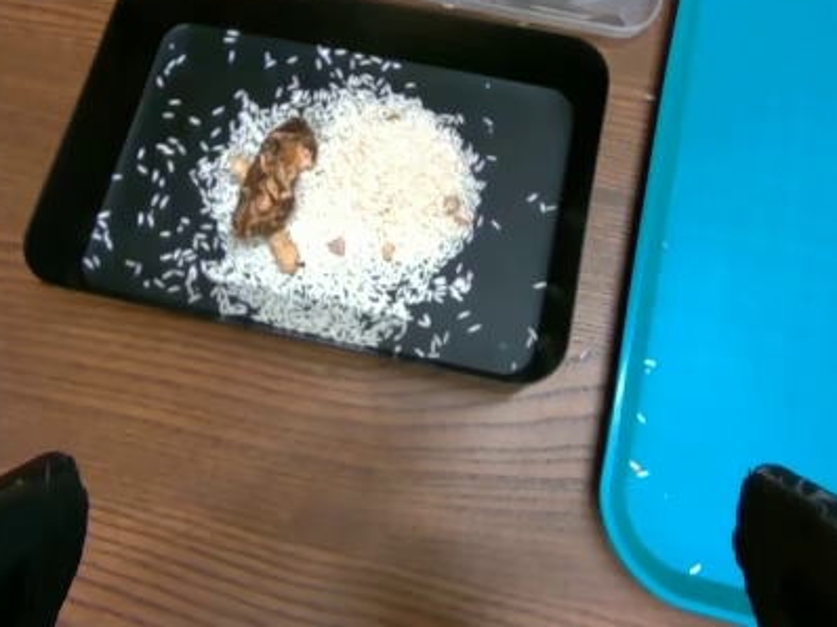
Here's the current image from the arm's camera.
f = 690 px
1. left or right of the jaws: the brown scrap at pixel (274, 175)
a: left
b: right
a: left
2. So how far away from us is the brown scrap at pixel (274, 175) in this picture?
a: 14.3 in
b: 7.9 in
a: 14.3 in
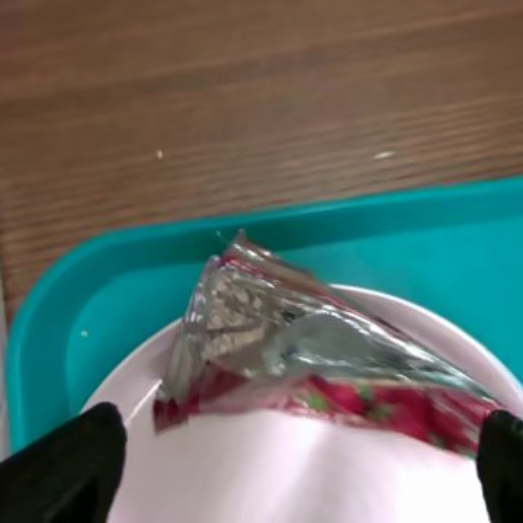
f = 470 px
3. So how far away from us is the crumpled red-and-silver wrapper at pixel (302, 349) in this picture?
a: 6.0 in
b: 12.0 in
a: 6.0 in
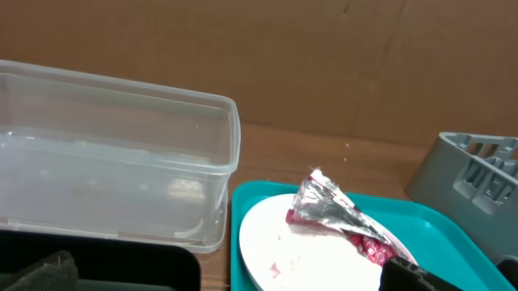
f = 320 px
4. So how far away from us is the black tray at pixel (132, 283) in this picture?
a: 4.6 in
b: 10.7 in
c: 16.3 in
d: 7.0 in
b: 10.7 in
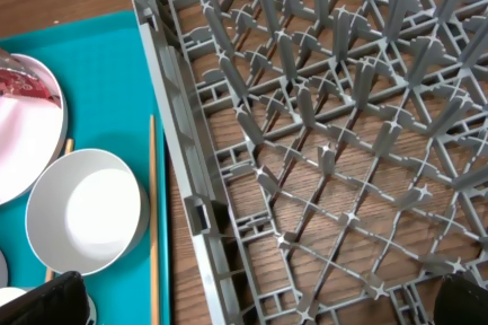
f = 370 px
5. So how far away from us is the grey dish rack at pixel (410, 126) in this picture?
a: 22.9 in
b: 13.6 in
b: 13.6 in
